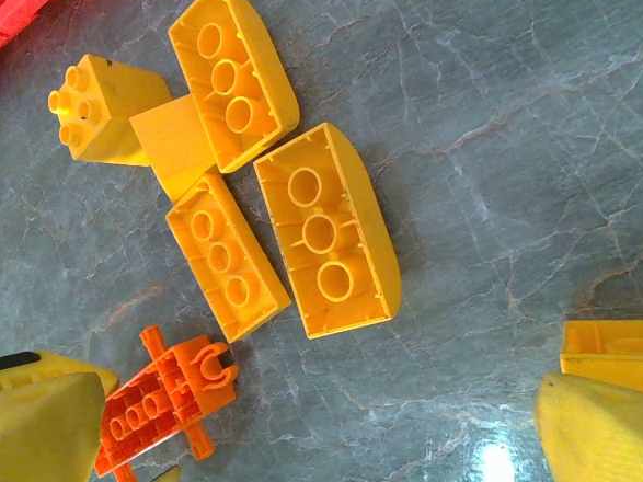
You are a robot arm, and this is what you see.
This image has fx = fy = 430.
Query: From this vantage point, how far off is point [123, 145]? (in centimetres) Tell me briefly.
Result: The distance between the lens and point [123, 145] is 18.5 cm.
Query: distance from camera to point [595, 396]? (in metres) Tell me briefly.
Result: The range from the camera to point [595, 396] is 0.079 m.
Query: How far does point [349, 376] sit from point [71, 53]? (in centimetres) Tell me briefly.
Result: The distance separating point [71, 53] and point [349, 376] is roughly 23.5 cm.
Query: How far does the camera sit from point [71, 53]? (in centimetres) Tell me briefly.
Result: In this image, the depth of point [71, 53] is roughly 24.1 cm.
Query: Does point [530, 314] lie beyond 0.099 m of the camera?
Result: yes
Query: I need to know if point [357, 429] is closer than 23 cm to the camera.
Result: yes
